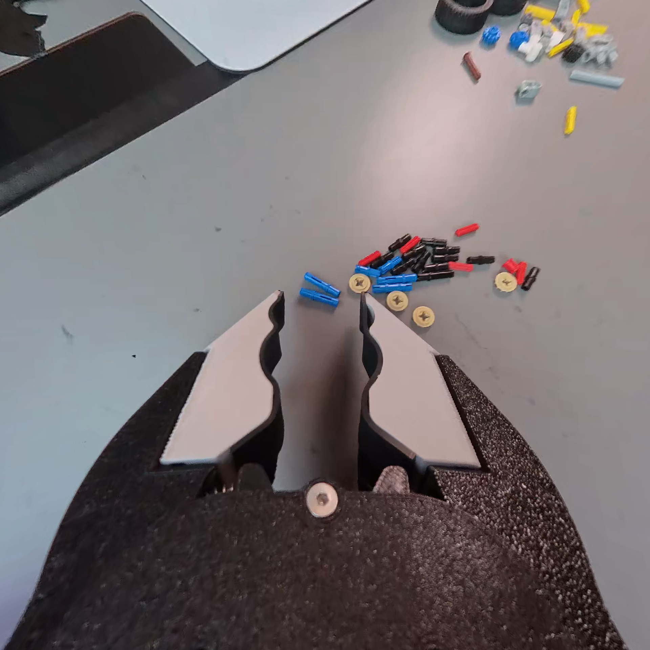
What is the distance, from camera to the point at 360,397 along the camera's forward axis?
152mm

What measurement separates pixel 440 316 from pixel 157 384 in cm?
16.9

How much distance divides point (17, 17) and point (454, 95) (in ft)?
1.156

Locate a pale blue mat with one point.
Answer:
(246, 28)

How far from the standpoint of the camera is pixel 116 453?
0.063m

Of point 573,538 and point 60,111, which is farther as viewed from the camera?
point 60,111

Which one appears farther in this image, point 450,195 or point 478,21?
point 478,21

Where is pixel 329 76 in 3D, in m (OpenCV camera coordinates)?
(0.003, -0.195, 0.213)

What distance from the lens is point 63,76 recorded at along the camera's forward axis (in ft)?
0.677

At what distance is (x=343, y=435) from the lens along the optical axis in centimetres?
14.7

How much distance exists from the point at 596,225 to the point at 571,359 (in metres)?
0.098

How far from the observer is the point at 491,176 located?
0.631 feet

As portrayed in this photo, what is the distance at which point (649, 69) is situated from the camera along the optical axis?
0.728ft

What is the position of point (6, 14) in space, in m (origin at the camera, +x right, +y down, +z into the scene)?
(-0.252, -0.245, 0.215)

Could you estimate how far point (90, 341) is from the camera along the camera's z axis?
6.17 inches

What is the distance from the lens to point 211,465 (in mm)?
62

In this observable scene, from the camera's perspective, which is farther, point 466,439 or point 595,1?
point 595,1

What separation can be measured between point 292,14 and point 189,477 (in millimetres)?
333
